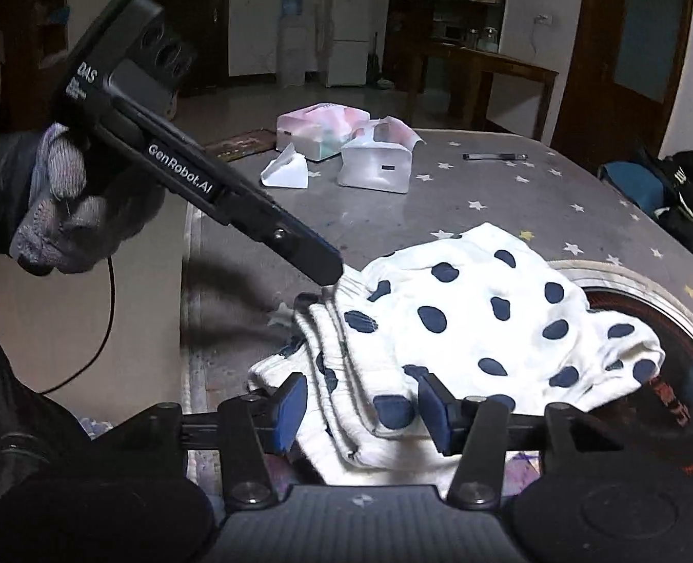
**Question:** does the spot at <312, 256> exceed 90 mm in distance from the camera
True or false?
**Answer:** true

**Question:** Depth ordering question: the spot at <531, 256> in front of the spot at <340, 93> relative to the camera? True or false?
**Answer:** true

**Question:** whats closer to the camera the spot at <581, 92> or the spot at <531, 393>
**Answer:** the spot at <531, 393>

**Question:** Who's closer to the camera, the spot at <526, 42> or the spot at <258, 162>?
**Answer:** the spot at <258, 162>

